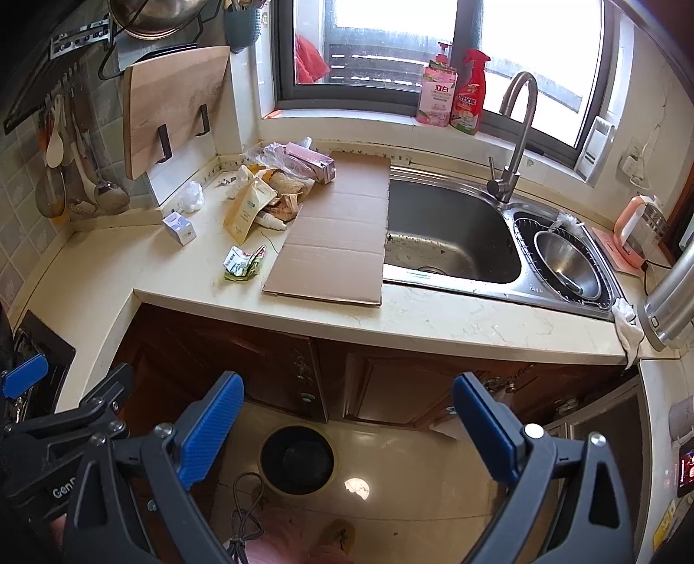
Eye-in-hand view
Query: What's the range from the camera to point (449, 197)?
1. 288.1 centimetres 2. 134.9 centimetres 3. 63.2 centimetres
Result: 3.
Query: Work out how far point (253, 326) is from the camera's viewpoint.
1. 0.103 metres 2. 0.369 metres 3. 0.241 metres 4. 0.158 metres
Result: 2.
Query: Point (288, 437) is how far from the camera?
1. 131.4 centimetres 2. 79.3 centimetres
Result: 2.
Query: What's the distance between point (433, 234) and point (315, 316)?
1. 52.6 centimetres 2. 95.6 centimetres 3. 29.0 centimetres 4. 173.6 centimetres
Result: 1.
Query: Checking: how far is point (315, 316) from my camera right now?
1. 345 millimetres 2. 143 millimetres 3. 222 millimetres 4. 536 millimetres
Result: 1.
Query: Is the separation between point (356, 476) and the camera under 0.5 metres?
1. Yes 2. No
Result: 2.
